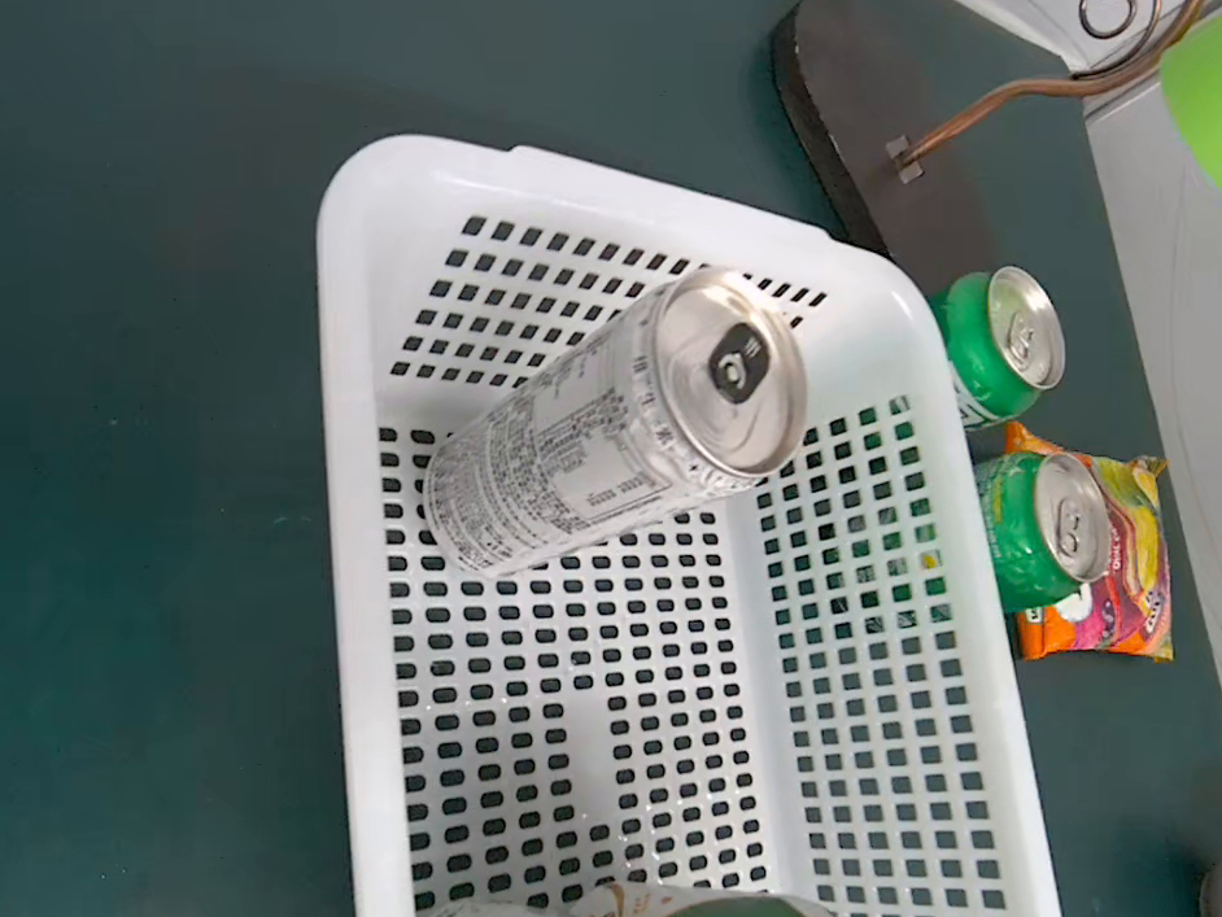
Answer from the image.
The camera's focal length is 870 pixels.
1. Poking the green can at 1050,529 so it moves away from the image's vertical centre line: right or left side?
Left
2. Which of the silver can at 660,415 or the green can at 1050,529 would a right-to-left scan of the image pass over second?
The silver can
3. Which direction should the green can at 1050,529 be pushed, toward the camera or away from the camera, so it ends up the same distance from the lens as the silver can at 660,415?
Toward the camera
